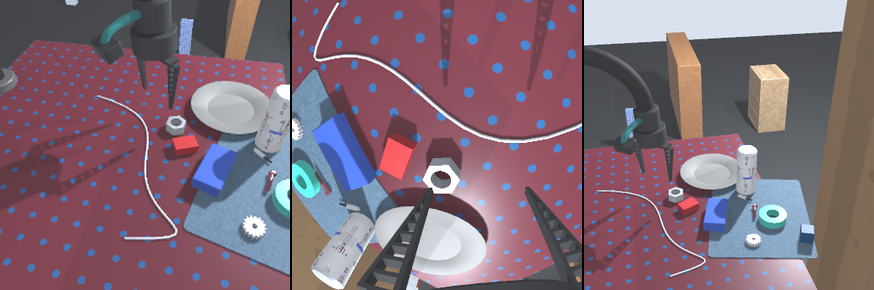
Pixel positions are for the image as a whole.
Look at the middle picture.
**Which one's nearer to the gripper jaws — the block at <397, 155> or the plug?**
The block.

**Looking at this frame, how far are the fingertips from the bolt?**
~10.5 inches.

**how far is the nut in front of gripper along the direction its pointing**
~2.4 inches.

